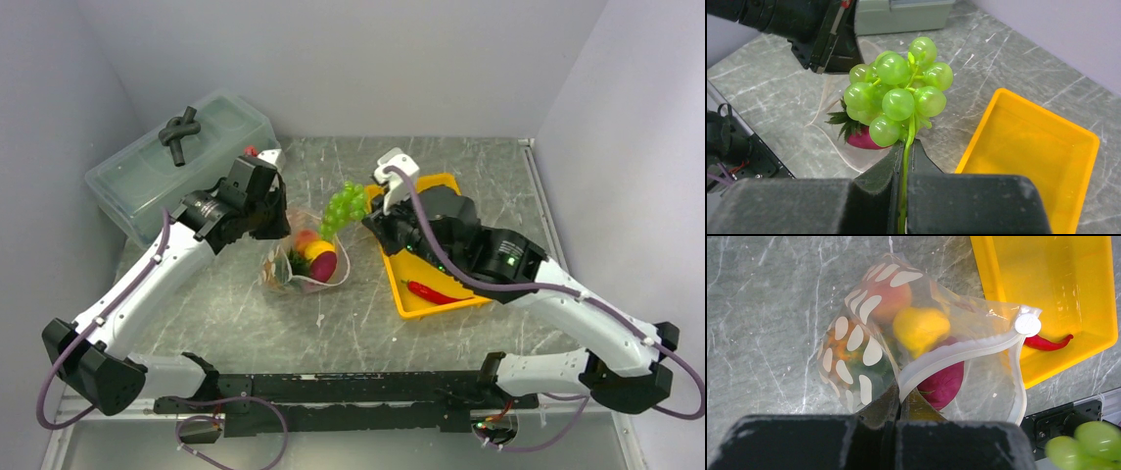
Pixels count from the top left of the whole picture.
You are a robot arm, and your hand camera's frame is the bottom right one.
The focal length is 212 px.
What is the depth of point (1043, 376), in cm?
38.8
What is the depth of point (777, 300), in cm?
30.9
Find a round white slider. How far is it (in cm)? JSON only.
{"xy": [1028, 324], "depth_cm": 13.4}
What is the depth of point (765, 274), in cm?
29.9
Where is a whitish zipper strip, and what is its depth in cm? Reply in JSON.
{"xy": [952, 358], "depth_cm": 11.7}
